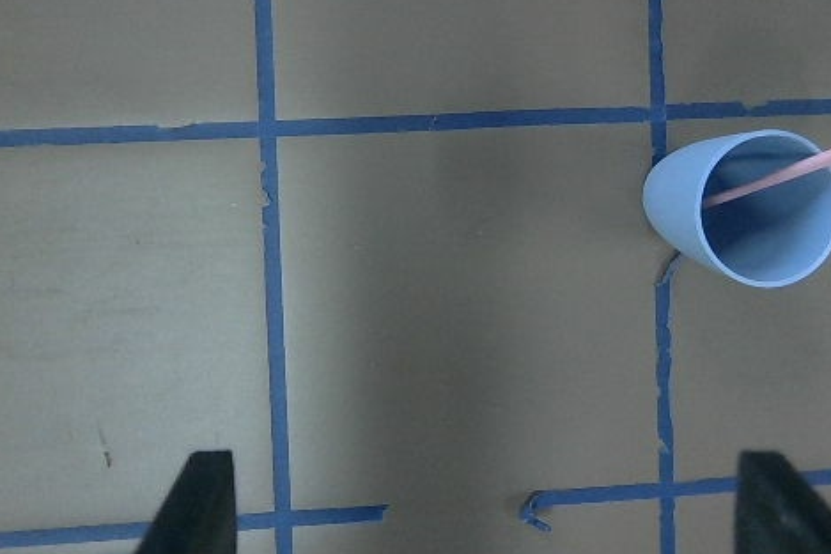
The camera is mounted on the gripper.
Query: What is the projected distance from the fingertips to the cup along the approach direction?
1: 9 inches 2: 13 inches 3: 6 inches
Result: 2: 13 inches
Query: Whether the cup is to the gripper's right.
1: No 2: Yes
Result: 2: Yes
